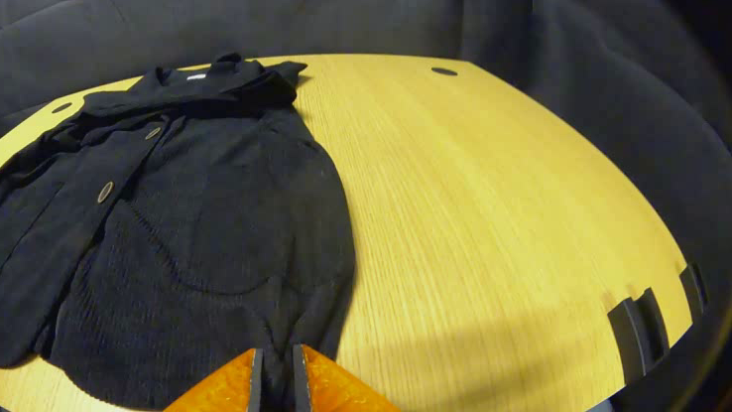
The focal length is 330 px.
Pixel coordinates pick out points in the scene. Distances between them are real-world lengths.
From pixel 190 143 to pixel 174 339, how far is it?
0.755 feet

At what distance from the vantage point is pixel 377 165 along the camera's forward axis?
0.30 metres

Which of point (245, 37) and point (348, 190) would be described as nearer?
point (348, 190)

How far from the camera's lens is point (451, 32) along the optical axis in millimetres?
752

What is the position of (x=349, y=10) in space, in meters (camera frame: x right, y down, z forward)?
(0.007, -0.535, 0.666)

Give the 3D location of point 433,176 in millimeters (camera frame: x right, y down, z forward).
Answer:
(62, -31, 290)

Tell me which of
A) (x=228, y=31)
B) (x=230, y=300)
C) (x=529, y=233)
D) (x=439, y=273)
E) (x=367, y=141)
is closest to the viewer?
(x=230, y=300)

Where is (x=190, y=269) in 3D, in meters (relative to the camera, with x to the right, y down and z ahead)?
(-0.100, 0.041, 0.167)

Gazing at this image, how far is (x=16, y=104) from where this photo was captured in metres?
0.48

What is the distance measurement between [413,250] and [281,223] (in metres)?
0.09

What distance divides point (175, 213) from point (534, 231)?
27.8 centimetres

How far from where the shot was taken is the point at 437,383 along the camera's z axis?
140 mm

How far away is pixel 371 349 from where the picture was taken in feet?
0.50

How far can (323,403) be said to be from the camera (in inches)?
3.50

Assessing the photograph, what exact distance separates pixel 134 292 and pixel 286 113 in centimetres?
27.7

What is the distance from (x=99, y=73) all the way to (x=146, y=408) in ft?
2.88

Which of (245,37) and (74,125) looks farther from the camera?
(245,37)

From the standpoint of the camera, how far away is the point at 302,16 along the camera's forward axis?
64.9 centimetres

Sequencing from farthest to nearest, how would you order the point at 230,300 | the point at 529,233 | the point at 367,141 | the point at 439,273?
the point at 367,141, the point at 529,233, the point at 439,273, the point at 230,300

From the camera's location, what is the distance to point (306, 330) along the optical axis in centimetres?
14.9

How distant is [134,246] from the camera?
0.548 ft

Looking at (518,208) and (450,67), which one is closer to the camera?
(518,208)

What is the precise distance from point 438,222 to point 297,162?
5.06 inches
